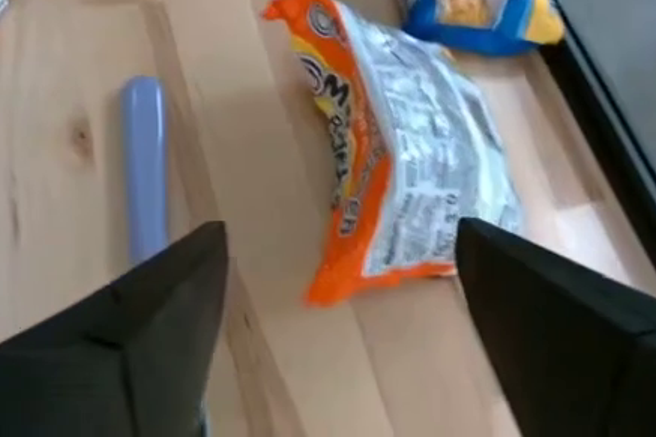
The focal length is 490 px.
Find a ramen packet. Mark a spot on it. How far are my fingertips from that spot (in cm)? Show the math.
Where the fingertips would meet: at (354, 246), depth ≈ 10.9 cm
Ramen packet: at (418, 146), depth ≈ 17.8 cm
Forward = object depth - fingertip depth = 17.8 - 10.9 = 6.9 cm
Right of the fingertips ≈ 3.0 cm
Down from the fingertips ≈ -2.5 cm
Straight-line distance = sqrt(forward^2 + right^2 + down^2) = sqrt(6.9^2 + 3.0^2 + (-2.5)^2) = 7.9 cm
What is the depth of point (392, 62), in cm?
19.7
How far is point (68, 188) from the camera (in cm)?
19.4
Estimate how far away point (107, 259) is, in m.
0.189
